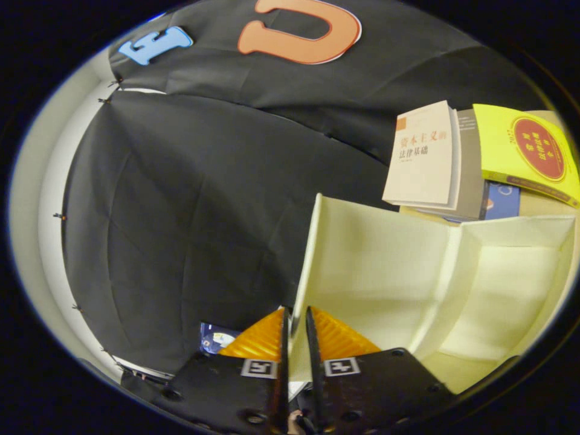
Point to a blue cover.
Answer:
(502, 201)

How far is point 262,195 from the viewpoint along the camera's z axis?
748 mm

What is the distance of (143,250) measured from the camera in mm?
660

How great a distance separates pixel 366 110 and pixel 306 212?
50.3cm

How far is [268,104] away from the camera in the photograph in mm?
613

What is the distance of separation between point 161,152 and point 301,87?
601mm

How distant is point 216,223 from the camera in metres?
0.750

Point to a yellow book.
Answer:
(524, 151)

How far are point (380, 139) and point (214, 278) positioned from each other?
0.949 m

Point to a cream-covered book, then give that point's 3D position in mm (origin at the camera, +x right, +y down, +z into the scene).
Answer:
(421, 157), at (262, -142, 308)

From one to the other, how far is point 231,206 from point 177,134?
16.58 inches

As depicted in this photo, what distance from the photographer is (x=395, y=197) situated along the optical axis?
363 mm

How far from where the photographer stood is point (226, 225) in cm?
76.1

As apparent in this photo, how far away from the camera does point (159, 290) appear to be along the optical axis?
27.04 inches

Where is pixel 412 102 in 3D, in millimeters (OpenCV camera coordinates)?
(338, -378, 365)

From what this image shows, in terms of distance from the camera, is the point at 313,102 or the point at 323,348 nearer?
the point at 323,348

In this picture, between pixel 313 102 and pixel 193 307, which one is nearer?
pixel 313 102

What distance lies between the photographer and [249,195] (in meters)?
0.738

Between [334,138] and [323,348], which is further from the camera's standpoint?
[334,138]

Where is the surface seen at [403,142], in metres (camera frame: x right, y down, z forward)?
(0.259, -0.200, 0.360)
